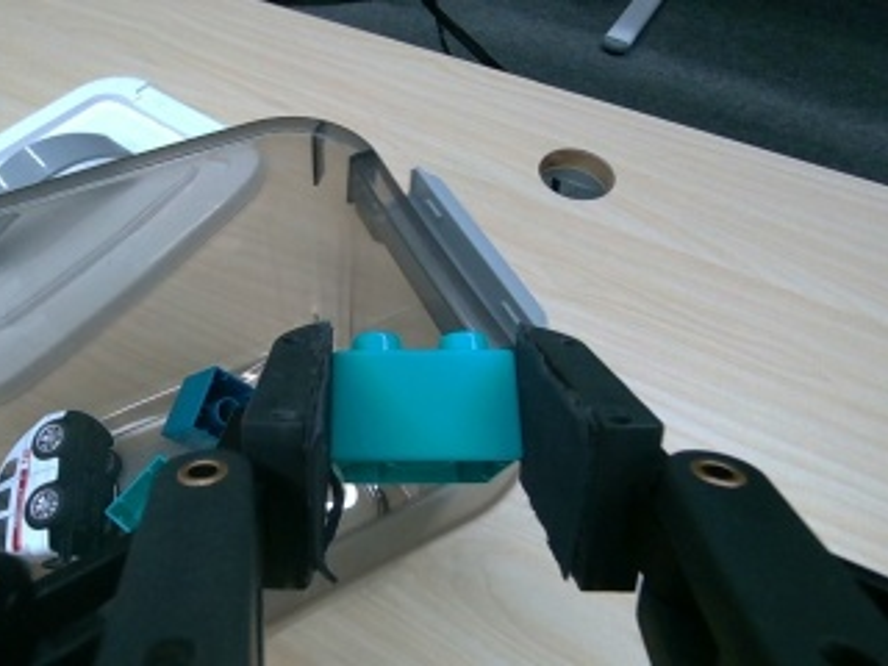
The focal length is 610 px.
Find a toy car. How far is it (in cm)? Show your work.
Position in the image: (54, 484)
Opposite edges: (44, 564), (64, 412)
Size in the image = sqrt((64 - 44)**2 + (564 - 412)**2) = 153 px
Real size ~ 5.9 cm
Depth = focal length * real size / size in the image = 610 * 5.9 / 153 = 23.5 cm
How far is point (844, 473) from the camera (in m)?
0.285
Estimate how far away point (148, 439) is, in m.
0.294
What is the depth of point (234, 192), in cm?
24.1
